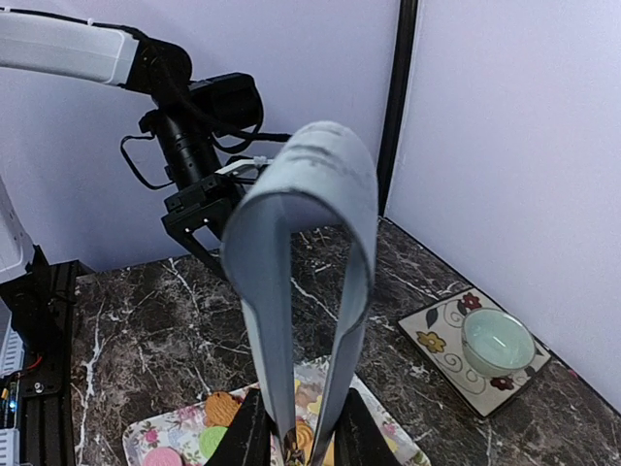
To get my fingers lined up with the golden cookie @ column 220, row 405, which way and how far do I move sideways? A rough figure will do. 4 inches left
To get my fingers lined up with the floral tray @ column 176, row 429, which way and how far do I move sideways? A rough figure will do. 6 inches left
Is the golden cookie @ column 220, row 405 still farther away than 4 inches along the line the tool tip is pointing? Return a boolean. true
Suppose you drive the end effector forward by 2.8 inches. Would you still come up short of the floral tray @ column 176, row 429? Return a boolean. true
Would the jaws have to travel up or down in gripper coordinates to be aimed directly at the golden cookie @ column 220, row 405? down
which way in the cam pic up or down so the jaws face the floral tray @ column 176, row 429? down
